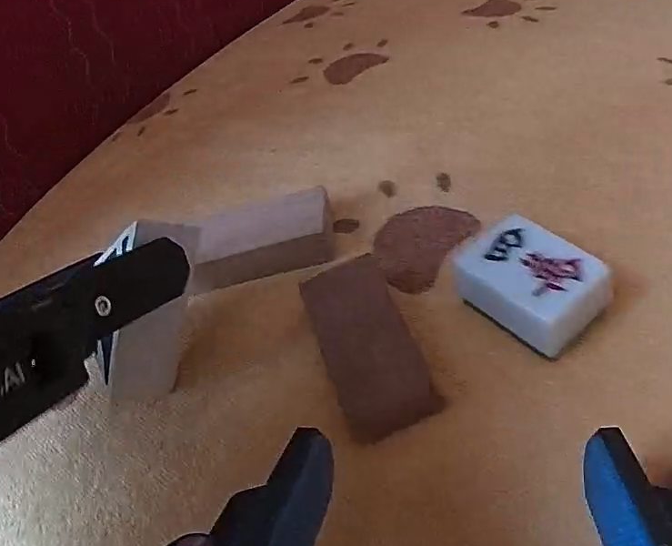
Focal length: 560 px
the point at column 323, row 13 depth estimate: 43 centimeters.
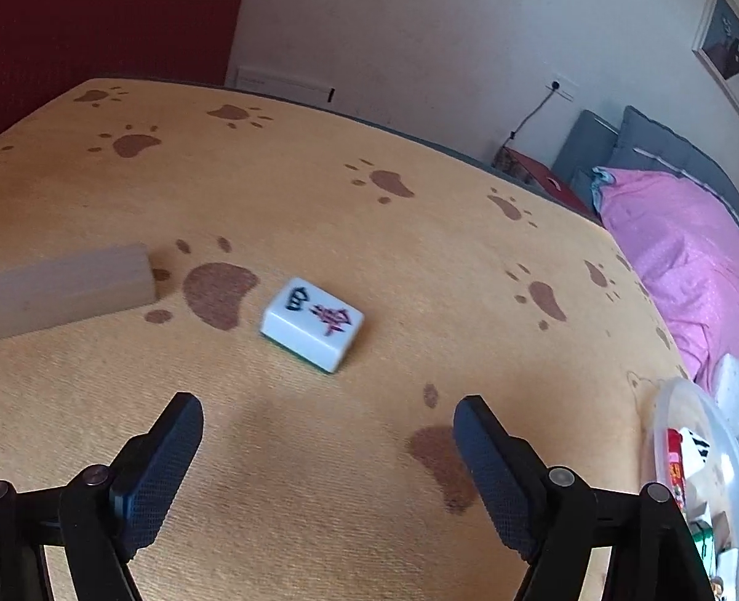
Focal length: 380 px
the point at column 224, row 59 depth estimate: 111 centimeters.
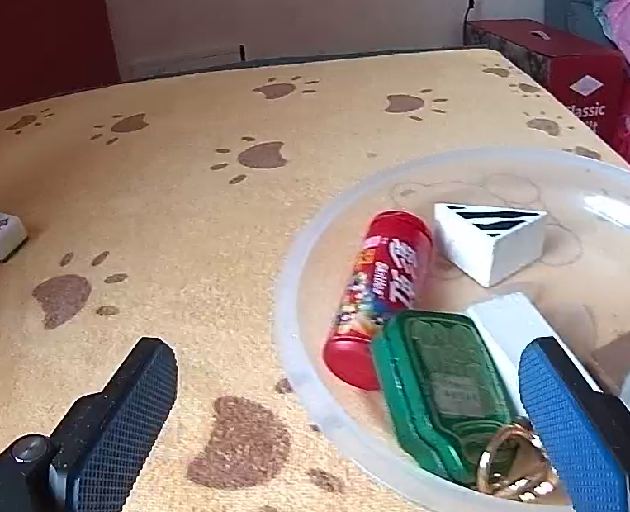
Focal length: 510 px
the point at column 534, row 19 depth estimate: 157 centimeters.
